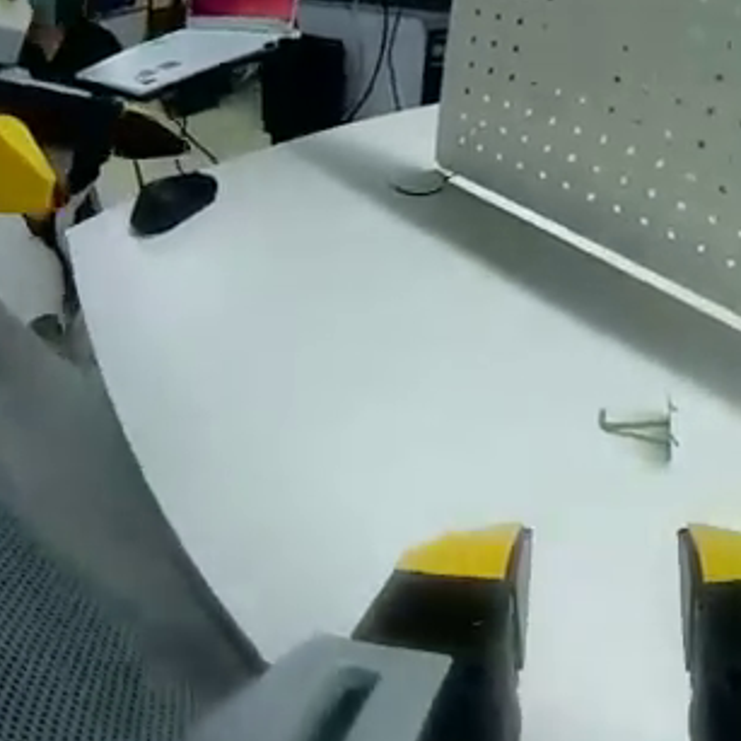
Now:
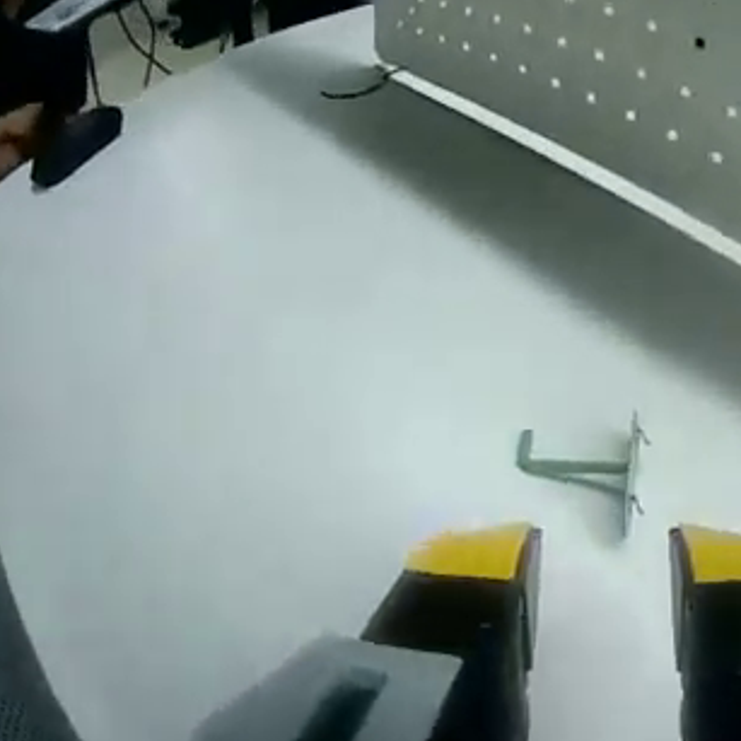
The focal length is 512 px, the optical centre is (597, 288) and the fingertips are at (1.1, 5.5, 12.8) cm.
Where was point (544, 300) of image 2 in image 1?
[598, 339]
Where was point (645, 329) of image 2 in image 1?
[669, 361]
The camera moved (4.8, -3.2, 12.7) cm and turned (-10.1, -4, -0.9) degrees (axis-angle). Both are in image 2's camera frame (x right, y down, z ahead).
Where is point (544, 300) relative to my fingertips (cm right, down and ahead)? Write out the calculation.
Match in image 1: (598, 339)
Lens distortion: small
With the camera's turn undone = (598, 339) rotated by (10.1, 4, 0.9) degrees = (634, 249)
Parallax in x = 634 - 544 = 90 px
Pixels from centre = 634 - 597 = 37 px
Depth = (focal length · move right - pixels from centre · move ahead) / parallax = (512 · 4.8 - 37 · 12.7) / 90 = (2457.6 - 469.9) / 90 = 1987.7 / 90 = 22.1 cm
Right of the camera = (x - centre x) · depth / focal length = (544 - 597) · 22.1 / 512 = -2.3 cm
Down from the camera = (y - centre y) · depth / focal length = (300 - 288) · 22.1 / 512 = 0.5 cm
From the fingertips = (right, down, depth) - fingertips = (-2.3, 0.5, 22.1) - (1.1, 5.5, 12.8) = (-3.4, -5.0, 9.3) cm
Between the fingers? no
